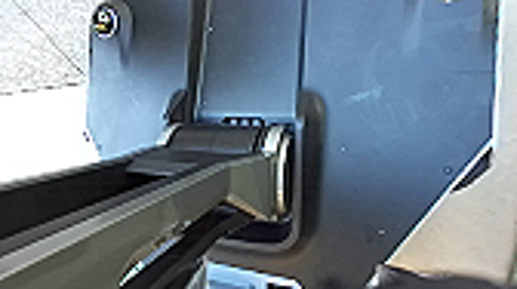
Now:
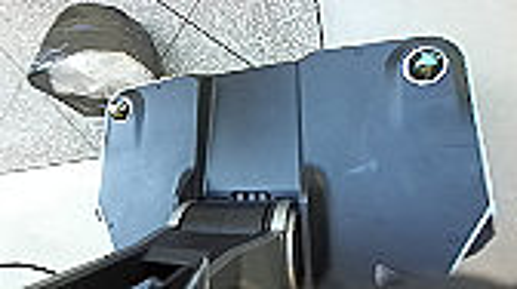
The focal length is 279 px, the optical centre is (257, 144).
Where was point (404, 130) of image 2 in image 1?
[416, 55]
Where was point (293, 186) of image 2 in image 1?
[290, 112]
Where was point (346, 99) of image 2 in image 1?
[356, 17]
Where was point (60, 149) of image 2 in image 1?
[45, 72]
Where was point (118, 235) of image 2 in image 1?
[108, 156]
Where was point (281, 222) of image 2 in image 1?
[274, 145]
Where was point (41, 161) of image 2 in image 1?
[27, 84]
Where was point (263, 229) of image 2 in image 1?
[254, 150]
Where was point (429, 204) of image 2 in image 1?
[430, 135]
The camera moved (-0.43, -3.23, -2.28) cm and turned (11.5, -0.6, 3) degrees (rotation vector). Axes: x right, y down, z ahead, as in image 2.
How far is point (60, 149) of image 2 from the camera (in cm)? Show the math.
Same point in image 1: (45, 72)
Lens distortion: small
Corrected for the turn = (45, 72) rotated by (-11.5, 0.6, -3) degrees = (53, 140)
Parallax in y = 140 - 149 = -9 px, too small to triangulate
Estimated depth ≈ 98.4 cm
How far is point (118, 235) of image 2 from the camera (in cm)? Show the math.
Same point in image 1: (108, 156)
Lens distortion: small
Corrected for the turn = (108, 156) rotated by (-11.5, 0.6, -3) degrees = (109, 221)
Parallax in y = 221 - 235 = -14 px
Pixels from centre = 221 - 144 = 77 px
Depth = (focal length · move down - pixels from centre · move ahead) / parallax = (279 · (-3.23) - 77 · (-2.28)) / (-14) = (-901.17 - (-175.56)) / (-14) = -725.61 / (-14) = 51.8 cm
